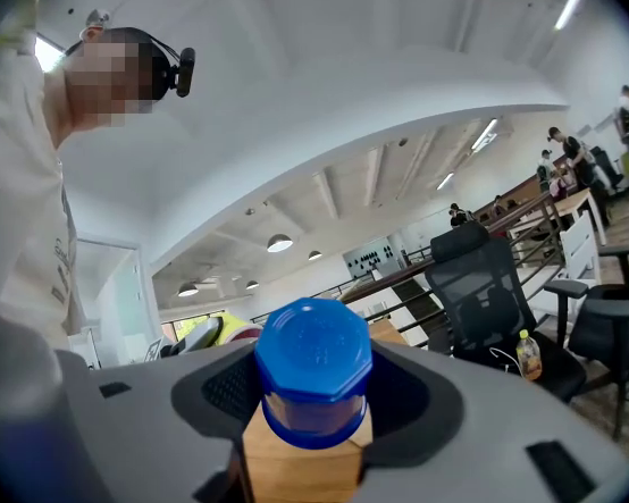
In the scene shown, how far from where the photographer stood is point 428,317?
1.103 meters

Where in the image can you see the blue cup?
(311, 378)

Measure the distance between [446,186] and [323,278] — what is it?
20.757ft

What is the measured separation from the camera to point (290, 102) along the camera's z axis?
164.3 cm

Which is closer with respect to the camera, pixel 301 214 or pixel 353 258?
pixel 301 214

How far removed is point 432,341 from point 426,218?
7.207 metres

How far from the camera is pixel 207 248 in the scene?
4.695 meters

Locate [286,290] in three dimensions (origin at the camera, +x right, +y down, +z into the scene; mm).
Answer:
(-1171, 1615, 6996)

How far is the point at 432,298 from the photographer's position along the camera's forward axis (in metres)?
4.433

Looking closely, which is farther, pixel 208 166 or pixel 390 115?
pixel 208 166

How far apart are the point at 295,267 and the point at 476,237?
22.162ft

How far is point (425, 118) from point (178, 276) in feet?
20.359

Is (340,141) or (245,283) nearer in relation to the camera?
(340,141)

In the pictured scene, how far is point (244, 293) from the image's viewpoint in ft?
21.880

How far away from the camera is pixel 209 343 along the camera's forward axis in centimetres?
19.2

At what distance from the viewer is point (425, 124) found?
131.7 centimetres

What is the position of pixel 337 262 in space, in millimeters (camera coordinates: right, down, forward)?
(967, 470, 7014)

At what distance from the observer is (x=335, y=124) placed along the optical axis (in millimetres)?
1418
